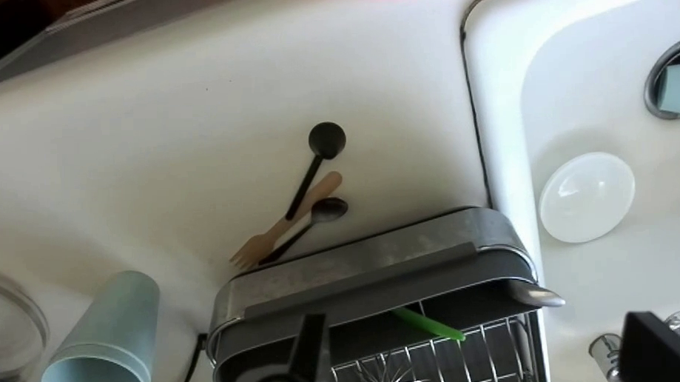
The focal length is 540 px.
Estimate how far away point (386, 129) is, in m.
0.52
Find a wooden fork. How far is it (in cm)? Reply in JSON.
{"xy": [288, 221], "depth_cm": 57.0}
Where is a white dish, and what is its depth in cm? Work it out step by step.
Position in the image: (588, 195)
Opposite edges: (549, 234), (623, 161)
Apparent span = sqrt((623 - 549)**2 + (234 - 161)**2) = 104 px
True span ~ 13.9 cm
Depth = focal length * true span / apparent span = 540 * 13.9 / 104 = 72.2 cm
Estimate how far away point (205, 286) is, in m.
0.61
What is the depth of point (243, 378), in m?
0.48
